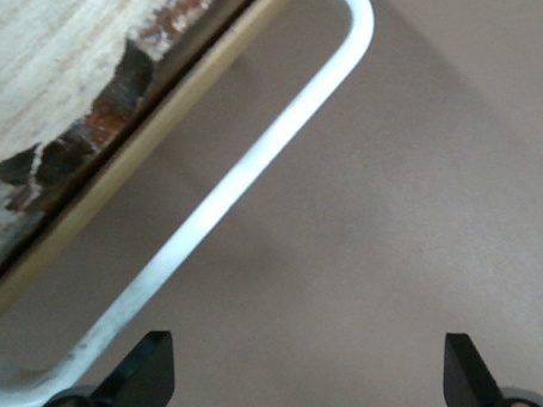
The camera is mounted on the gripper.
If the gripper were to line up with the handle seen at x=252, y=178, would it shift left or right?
Left.

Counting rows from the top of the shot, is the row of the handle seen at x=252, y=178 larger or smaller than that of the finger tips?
Smaller.

